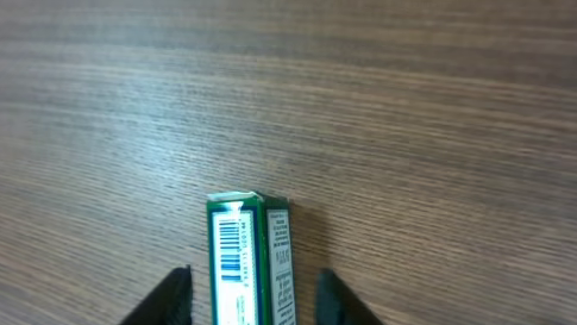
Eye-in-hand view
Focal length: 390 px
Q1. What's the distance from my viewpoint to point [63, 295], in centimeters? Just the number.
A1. 20.6

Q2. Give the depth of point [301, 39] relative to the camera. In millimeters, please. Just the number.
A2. 186

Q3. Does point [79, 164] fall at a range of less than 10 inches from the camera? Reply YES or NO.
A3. YES.

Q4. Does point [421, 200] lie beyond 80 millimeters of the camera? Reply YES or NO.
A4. YES.

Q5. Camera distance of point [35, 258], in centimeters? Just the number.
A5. 21.5

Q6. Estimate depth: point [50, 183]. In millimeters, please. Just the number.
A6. 218

